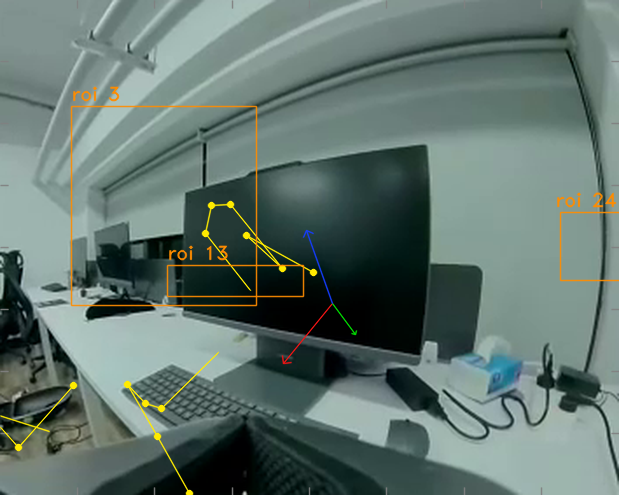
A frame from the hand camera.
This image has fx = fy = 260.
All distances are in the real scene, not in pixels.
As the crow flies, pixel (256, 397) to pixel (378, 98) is 111 cm.
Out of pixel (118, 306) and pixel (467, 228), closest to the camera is pixel (467, 228).
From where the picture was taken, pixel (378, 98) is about 102 cm away.
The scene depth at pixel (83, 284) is 174 cm.
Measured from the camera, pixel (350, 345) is 41 cm away.
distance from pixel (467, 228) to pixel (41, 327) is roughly 247 cm
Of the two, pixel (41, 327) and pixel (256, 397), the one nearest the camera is pixel (256, 397).
